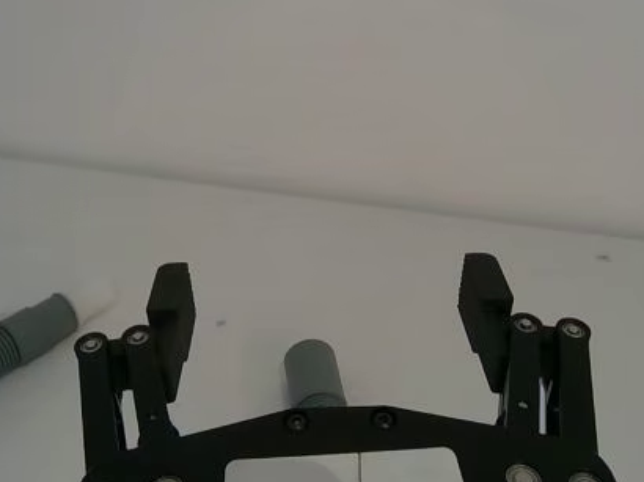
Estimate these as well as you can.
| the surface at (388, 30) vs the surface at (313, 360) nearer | The surface at (313, 360) |
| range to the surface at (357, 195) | 47.4 cm |
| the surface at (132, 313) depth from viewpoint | 36.3 cm |
